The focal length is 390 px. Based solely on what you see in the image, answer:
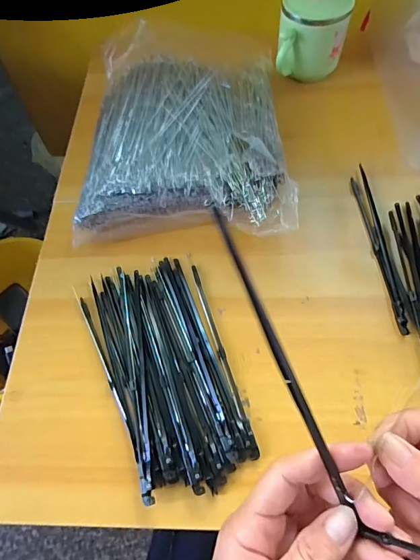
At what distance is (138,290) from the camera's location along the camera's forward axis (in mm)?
364

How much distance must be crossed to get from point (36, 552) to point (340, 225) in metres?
0.786

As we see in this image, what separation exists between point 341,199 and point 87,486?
1.154ft

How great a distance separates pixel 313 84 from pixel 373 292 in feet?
0.988

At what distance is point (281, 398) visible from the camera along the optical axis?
31.8 cm

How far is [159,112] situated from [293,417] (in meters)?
0.312

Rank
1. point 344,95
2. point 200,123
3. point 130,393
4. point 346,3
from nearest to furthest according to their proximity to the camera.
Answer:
point 130,393, point 200,123, point 346,3, point 344,95

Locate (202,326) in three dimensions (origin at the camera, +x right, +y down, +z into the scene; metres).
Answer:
(-0.006, 0.041, 0.348)

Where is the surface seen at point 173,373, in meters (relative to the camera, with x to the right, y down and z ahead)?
(-0.030, 0.077, 0.326)

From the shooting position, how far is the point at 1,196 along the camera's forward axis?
109.5 cm

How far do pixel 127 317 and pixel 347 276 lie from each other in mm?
207

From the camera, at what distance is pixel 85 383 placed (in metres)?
0.332

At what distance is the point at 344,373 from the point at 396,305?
0.256ft

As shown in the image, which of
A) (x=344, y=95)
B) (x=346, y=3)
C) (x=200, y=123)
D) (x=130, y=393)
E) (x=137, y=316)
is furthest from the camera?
(x=344, y=95)

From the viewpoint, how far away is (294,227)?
1.180 ft

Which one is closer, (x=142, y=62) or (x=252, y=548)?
(x=252, y=548)

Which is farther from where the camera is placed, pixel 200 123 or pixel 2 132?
pixel 2 132

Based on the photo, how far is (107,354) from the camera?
340mm

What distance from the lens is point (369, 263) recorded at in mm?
372

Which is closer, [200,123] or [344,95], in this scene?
[200,123]

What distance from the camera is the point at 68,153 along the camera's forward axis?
458 millimetres

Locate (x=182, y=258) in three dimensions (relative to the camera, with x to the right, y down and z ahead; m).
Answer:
(-0.027, -0.021, 0.384)

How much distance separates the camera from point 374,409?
12.18 inches
